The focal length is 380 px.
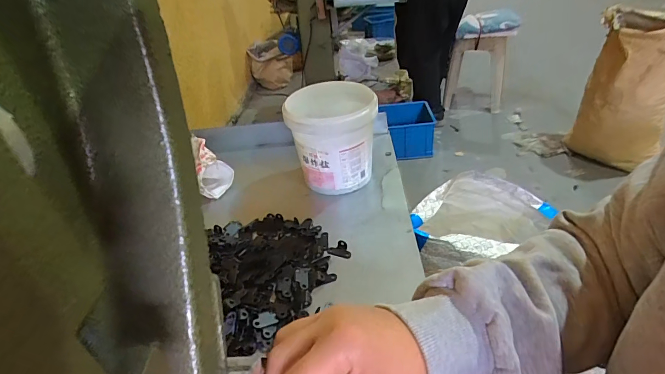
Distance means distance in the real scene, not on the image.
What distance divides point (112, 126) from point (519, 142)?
2.256 metres

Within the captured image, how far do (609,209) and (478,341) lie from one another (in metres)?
0.165

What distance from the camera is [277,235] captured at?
478 millimetres

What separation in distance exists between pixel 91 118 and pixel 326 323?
0.589 feet

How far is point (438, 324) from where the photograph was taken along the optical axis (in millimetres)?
251

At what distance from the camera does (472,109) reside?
2.527 metres

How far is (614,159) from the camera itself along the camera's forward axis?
68.22 inches

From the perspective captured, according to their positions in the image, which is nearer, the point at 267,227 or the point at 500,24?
the point at 267,227

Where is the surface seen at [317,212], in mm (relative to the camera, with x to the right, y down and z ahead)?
(-20, 34, 516)

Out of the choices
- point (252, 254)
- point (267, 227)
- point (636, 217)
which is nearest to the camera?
point (636, 217)

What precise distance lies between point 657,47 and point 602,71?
0.186 meters

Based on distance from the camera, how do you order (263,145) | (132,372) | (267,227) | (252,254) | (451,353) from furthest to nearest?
(263,145) > (267,227) > (252,254) > (451,353) > (132,372)

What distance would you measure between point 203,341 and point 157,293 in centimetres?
2.1

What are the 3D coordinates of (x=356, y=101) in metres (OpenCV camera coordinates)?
(0.036, -0.125, 0.557)

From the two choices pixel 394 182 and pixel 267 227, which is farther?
pixel 394 182

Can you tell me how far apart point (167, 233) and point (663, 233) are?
0.941ft

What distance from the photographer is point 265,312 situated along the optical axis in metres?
0.381

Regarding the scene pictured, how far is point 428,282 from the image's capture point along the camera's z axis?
0.299 metres

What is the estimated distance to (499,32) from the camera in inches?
81.91

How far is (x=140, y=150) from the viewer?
0.116 metres

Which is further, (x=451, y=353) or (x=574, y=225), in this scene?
(x=574, y=225)

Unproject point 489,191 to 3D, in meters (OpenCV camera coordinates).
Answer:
(0.385, 0.010, 0.934)

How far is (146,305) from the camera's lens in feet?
0.386
